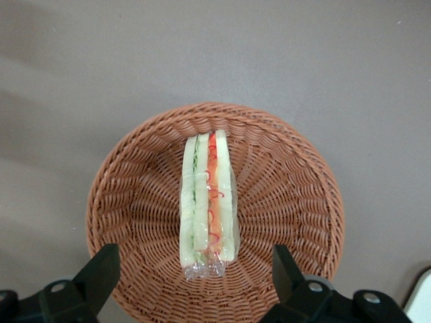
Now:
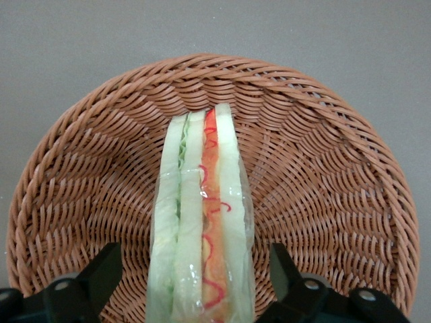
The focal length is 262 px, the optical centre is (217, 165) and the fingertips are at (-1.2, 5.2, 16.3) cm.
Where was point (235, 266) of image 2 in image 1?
[225, 225]
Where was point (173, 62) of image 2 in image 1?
[189, 107]
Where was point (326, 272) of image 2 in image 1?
[293, 240]
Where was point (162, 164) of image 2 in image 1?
[183, 169]
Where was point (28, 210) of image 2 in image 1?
[100, 198]
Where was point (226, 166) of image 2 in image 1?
[222, 171]
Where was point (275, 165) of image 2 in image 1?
[255, 168]
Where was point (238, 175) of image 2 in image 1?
[228, 176]
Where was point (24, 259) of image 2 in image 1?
[97, 228]
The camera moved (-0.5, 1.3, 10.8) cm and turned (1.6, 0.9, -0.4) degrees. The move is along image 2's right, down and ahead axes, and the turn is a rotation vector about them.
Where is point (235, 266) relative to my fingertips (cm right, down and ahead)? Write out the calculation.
Same point in image 1: (225, 225)
Lens distortion: small
With the camera's turn undone = (225, 225) rotated by (-1.6, -0.9, 0.4) degrees = (220, 233)
Disparity in y = 233 - 266 = -33 px
Pixels from centre = 233 - 165 = 68 px
Depth = (focal length · move down - pixels from centre · move ahead) / disparity = (262 · 1.3 - 68 · 10.8) / (-33) = (340.6 - 734.4) / (-33) = -393.8 / (-33) = 11.9 cm
Right of the camera = (x - centre x) · depth / focal length = (235 - 217) · 11.9 / 262 = 0.8 cm
Down from the camera = (y - centre y) · depth / focal length = (266 - 165) · 11.9 / 262 = 4.6 cm
From the fingertips = (right, down, depth) - fingertips = (0.8, 4.6, 11.9) - (-1.2, 5.2, 16.3) = (2.0, -0.6, -4.4) cm
Is that point where the fingertips would close? maybe
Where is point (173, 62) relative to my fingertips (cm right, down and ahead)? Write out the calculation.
Same point in image 1: (189, 107)
Lens distortion: small
With the camera's turn undone = (189, 107) rotated by (-1.6, -0.9, 0.4) degrees = (185, 114)
Disparity in y = 114 - 62 = 52 px
Pixels from centre = 114 - 165 = -51 px
Depth = (focal length · move down - pixels from centre · move ahead) / disparity = (262 · 1.3 - (-51) · 10.8) / 52 = (340.6 - (-550.8)) / 52 = 891.4 / 52 = 17.1 cm
Right of the camera = (x - centre x) · depth / focal length = (173 - 217) · 17.1 / 262 = -2.9 cm
Down from the camera = (y - centre y) · depth / focal length = (62 - 165) · 17.1 / 262 = -6.7 cm
From the fingertips = (right, down, depth) - fingertips = (-2.9, -6.7, 17.1) - (-1.2, 5.2, 16.3) = (-1.7, -11.9, 0.8) cm
Is that point where the fingertips would close? no
